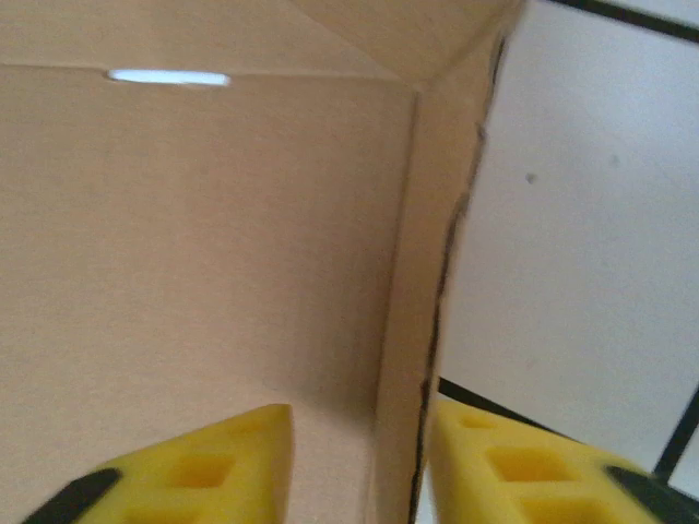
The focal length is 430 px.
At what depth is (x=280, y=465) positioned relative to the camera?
8.7cm

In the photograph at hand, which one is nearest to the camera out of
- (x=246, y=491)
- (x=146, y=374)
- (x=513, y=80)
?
(x=246, y=491)

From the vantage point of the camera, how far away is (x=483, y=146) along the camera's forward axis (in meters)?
0.11

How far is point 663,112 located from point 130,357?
15.8cm

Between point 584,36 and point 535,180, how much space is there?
0.04 metres

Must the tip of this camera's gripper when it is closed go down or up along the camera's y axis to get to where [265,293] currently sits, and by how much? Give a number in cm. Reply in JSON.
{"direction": "up", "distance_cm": 2.7}

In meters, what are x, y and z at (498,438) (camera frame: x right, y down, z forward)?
(0.025, 0.029, 0.072)

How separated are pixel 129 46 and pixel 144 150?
0.106 feet

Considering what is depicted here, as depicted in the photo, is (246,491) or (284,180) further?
(284,180)

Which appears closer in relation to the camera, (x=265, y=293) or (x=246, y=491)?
(x=246, y=491)

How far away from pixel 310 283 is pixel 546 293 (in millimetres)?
61

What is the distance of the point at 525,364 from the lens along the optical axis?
0.11 m

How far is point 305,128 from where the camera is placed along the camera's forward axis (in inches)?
4.67

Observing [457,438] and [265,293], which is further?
[265,293]

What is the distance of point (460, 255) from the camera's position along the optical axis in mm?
111

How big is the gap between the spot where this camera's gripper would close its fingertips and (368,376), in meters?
0.02

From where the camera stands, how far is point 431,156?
4.40 inches

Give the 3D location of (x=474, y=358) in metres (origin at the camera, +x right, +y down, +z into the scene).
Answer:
(0.032, 0.024, 0.111)

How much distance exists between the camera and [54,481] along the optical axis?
13.7 cm

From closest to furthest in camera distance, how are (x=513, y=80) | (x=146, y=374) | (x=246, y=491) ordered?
(x=246, y=491) < (x=513, y=80) < (x=146, y=374)

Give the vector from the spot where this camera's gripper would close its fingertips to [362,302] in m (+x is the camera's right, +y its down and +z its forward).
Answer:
(0.001, -0.025, 0.023)

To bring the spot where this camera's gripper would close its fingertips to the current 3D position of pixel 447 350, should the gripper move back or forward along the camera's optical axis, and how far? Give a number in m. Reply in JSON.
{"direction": "forward", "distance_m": 0.019}

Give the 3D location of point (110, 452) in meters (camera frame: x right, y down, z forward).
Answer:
(-0.074, 0.058, 0.133)

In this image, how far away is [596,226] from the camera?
0.342 ft

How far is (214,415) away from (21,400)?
6.9cm

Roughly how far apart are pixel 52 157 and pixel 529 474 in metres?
0.16

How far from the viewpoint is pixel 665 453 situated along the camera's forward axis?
0.10 m
